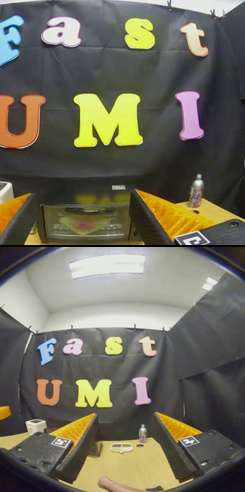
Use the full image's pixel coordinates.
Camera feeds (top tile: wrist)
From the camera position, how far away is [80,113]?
0.907 m

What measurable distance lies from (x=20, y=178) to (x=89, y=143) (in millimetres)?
393

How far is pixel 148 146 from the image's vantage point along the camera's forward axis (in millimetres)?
952

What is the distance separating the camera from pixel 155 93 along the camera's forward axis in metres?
0.979

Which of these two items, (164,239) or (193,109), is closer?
(164,239)

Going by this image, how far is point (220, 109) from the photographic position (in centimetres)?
102.3

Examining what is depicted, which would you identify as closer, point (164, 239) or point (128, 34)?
point (164, 239)

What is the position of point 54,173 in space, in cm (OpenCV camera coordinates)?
(-30.9, 27.7, 84.8)

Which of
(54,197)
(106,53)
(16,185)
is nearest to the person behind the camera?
(54,197)

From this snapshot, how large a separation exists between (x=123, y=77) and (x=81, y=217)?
2.453 feet

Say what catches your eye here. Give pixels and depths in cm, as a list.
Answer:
- bottle (196, 191): 77.2 cm

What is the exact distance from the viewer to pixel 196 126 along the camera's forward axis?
3.277 ft

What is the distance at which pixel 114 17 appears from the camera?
988mm

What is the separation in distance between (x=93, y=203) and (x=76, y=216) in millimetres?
70

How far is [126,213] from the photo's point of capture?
0.540 metres

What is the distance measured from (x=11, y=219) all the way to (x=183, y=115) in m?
0.985

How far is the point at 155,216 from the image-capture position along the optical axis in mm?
111

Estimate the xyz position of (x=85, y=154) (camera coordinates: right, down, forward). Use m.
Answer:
(-0.169, 0.173, 0.895)
